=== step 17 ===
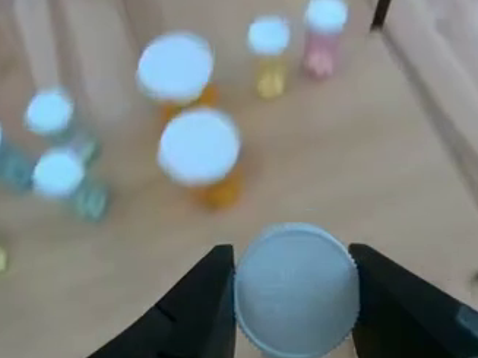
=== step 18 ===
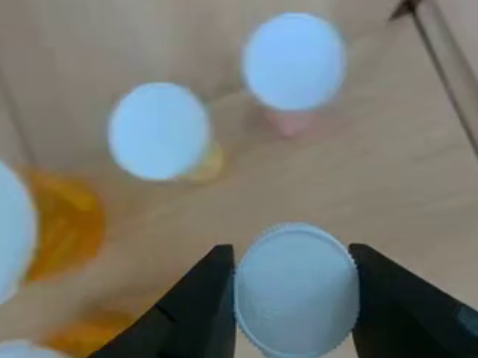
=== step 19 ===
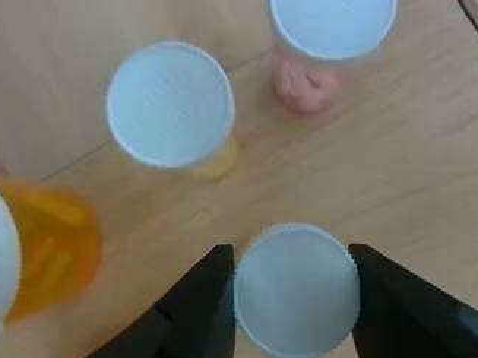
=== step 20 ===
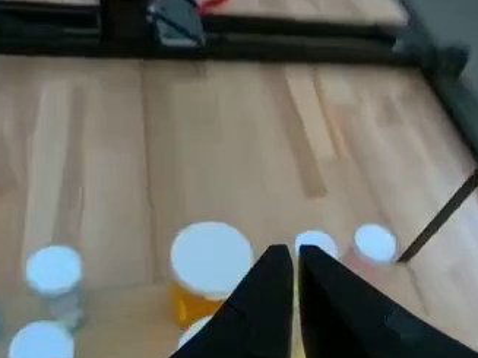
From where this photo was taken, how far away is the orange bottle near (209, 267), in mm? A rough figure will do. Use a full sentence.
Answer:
From the viewpoint of this photo, the orange bottle near (209, 267) is 252 mm away.
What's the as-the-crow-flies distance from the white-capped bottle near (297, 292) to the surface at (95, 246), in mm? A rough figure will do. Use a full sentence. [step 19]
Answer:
A straight line from the white-capped bottle near (297, 292) to the surface at (95, 246) would be 83 mm long.
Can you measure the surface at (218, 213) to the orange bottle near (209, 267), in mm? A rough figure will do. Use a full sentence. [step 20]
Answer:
The distance of the surface at (218, 213) from the orange bottle near (209, 267) is about 162 mm.
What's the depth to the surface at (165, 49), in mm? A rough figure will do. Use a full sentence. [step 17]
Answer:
The camera's distance to the surface at (165, 49) comes out to 295 mm.
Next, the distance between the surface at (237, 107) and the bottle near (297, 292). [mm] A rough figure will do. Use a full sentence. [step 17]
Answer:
The estimated distance from the bottle near (297, 292) to the surface at (237, 107) is 269 mm.
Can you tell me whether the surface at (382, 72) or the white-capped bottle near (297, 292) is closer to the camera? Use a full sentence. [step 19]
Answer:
The nearer to the camera, of the surface at (382, 72) and the white-capped bottle near (297, 292), is the white-capped bottle near (297, 292).
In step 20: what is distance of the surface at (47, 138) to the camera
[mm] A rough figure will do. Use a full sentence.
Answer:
The estimated depth of the surface at (47, 138) from the camera is 437 mm.
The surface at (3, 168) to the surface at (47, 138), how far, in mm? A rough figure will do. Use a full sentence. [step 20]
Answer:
The surface at (47, 138) lies at a distance from the surface at (3, 168) of about 48 mm.
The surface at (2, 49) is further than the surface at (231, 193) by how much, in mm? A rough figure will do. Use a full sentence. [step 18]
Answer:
Subtracting the depth of the surface at (231, 193) from that of the surface at (2, 49) gives 61 mm.
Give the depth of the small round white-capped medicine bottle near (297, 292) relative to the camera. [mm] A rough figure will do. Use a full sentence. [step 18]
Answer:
In camera coordinates, the small round white-capped medicine bottle near (297, 292) has a depth of 94 mm.
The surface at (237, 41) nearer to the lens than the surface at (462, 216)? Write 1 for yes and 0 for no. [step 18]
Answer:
0
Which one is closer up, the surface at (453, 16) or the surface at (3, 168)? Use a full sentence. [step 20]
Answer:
From the camera's viewpoint, the closer of the surface at (453, 16) and the surface at (3, 168) is the surface at (3, 168).
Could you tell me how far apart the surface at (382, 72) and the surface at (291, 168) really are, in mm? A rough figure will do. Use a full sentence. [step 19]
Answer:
The direct distance between the surface at (382, 72) and the surface at (291, 168) works out to 44 mm.
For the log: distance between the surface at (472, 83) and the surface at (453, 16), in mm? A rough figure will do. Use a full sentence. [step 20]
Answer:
The distance separating the surface at (472, 83) and the surface at (453, 16) is roughly 557 mm.
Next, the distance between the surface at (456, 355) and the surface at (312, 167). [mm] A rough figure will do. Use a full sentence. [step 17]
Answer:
The vector from the surface at (456, 355) to the surface at (312, 167) has a length of 274 mm.
